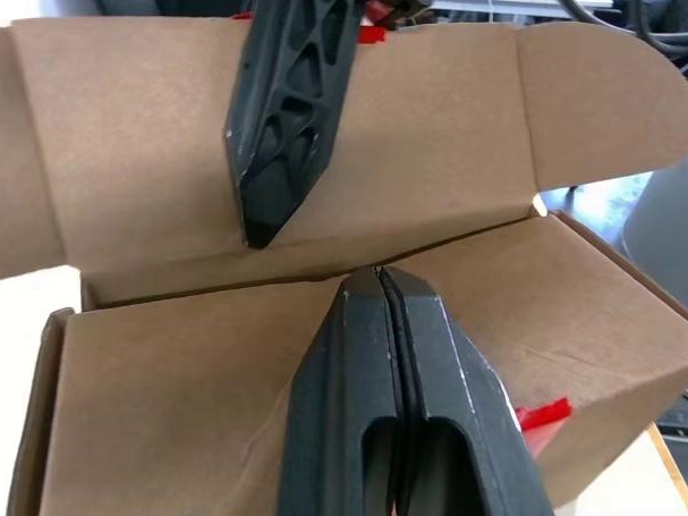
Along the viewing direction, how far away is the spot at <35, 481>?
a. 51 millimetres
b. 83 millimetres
b
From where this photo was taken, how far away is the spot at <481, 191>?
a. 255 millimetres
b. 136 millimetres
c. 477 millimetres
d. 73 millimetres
b
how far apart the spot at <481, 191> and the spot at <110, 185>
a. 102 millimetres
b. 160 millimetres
a
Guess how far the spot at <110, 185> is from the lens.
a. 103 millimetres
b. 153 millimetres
a
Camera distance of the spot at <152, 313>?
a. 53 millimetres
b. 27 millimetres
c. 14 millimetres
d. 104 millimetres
d
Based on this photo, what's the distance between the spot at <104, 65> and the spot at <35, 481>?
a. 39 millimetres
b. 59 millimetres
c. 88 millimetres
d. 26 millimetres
c
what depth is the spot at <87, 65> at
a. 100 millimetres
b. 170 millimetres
a
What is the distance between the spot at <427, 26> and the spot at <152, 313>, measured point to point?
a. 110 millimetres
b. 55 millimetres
a
